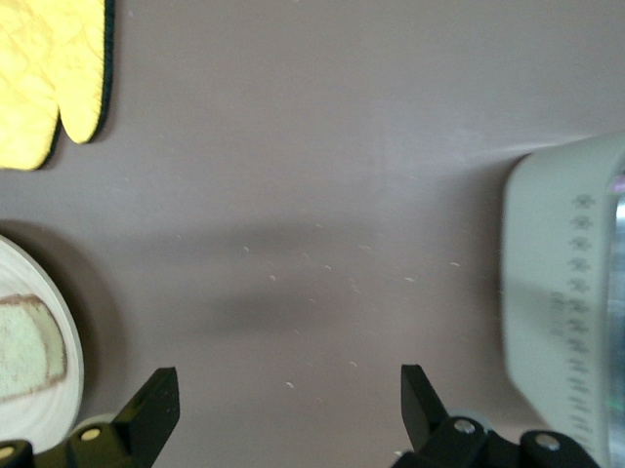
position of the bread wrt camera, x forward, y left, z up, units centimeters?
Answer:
(39.0, 29.3, -13.0)
